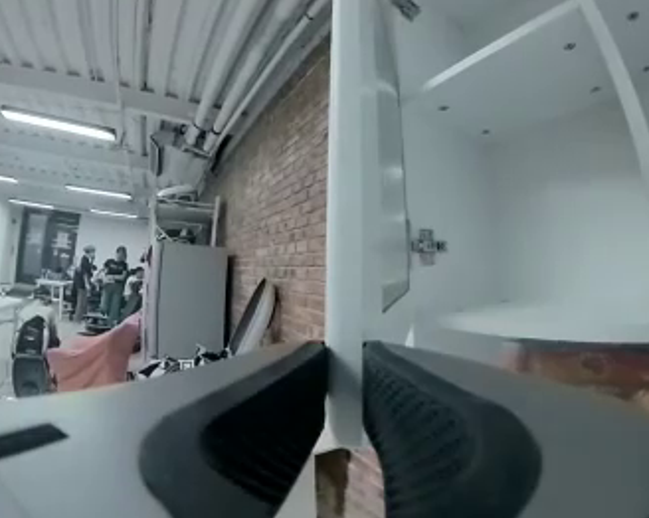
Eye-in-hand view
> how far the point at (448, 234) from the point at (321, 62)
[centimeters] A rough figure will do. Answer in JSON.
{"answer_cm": 134}
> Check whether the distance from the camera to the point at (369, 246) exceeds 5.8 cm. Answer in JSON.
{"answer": true}
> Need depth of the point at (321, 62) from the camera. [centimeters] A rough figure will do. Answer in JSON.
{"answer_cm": 133}
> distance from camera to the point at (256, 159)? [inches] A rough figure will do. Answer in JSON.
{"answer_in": 83}
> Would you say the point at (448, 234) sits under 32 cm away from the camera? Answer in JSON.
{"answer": false}
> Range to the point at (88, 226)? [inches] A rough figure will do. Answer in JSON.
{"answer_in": 136}
